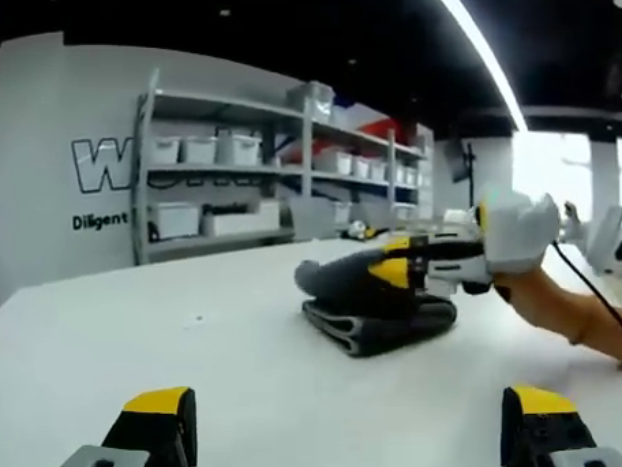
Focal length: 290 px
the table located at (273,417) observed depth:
7.7 in
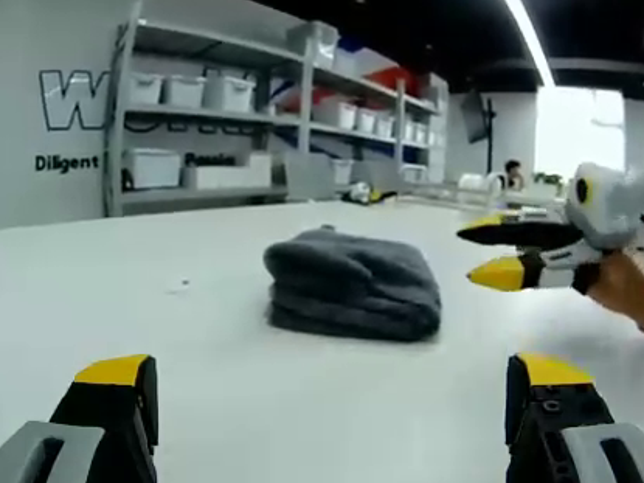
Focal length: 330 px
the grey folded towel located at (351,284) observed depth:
12.6 in
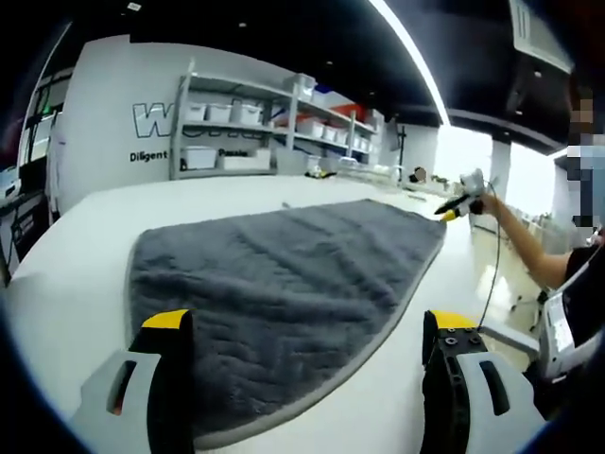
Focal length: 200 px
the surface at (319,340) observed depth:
5.0 in
